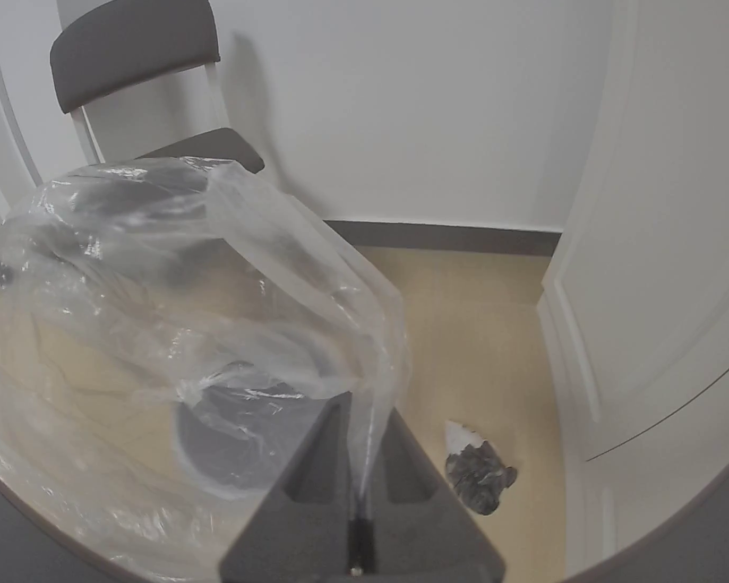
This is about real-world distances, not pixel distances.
The direct distance between pixel (488, 155) and pixel (502, 127) works out to 77 mm.
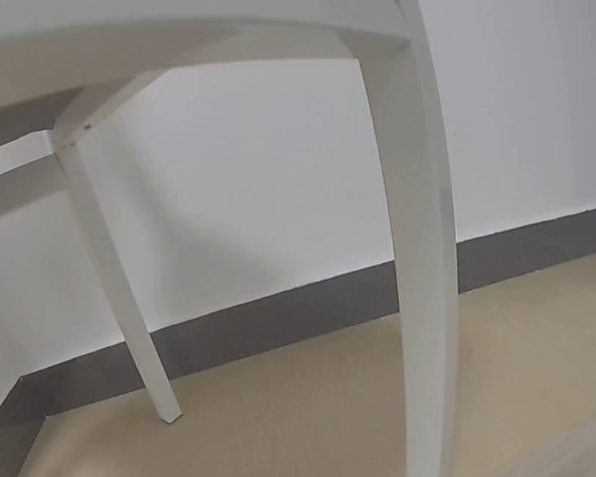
The direct distance between pixel (141, 257) and pixel (412, 134) works out to 458 mm.
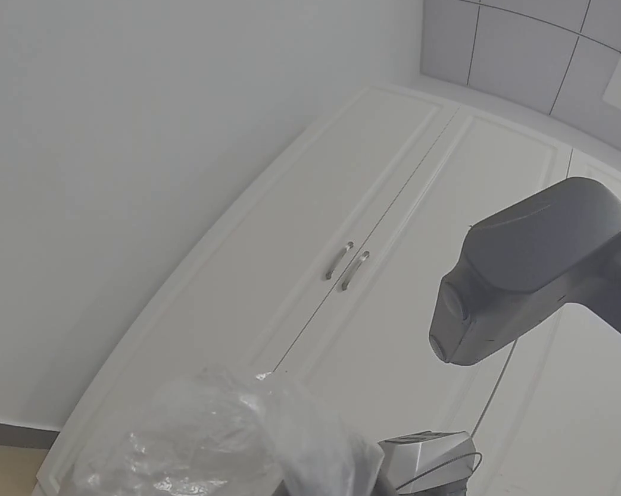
The direct distance between pixel (215, 345) and pixel (387, 294) works out to 398 mm.
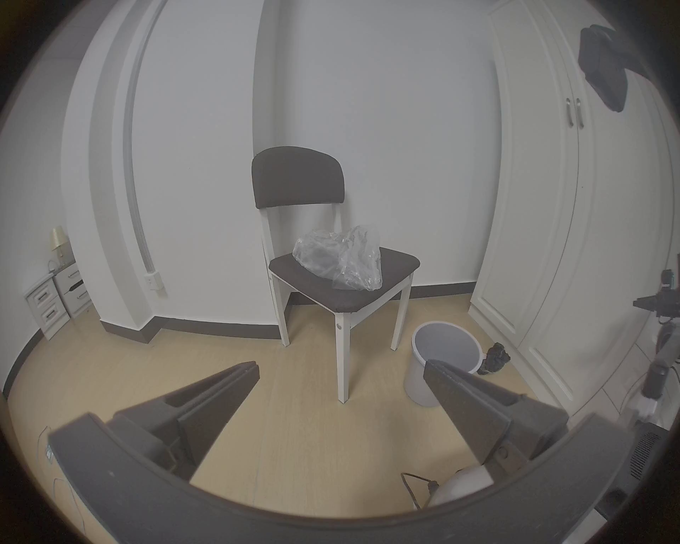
The direct distance between pixel (344, 166) and pixel (453, 380) works out to 900 mm.
